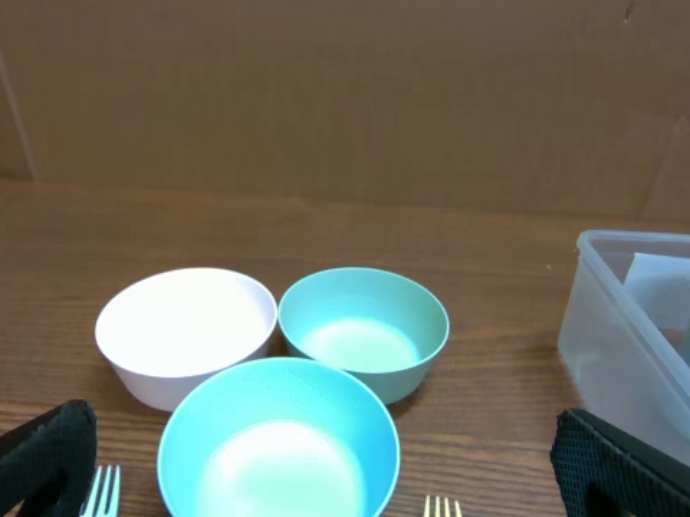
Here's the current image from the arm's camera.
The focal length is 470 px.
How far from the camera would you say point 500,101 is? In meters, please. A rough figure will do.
The distance from the camera to point 500,101 is 0.55m.
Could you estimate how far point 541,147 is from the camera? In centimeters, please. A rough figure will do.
Looking through the camera, point 541,147 is about 58cm away.
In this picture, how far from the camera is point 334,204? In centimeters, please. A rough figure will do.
Relative to the camera, point 334,204 sits at a depth of 61cm.
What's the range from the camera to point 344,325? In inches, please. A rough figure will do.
Relative to the camera, point 344,325 sits at a depth of 15in.
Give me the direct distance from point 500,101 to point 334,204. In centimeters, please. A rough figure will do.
The real-world distance between point 500,101 and point 334,204 is approximately 24cm.
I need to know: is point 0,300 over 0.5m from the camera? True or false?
False.
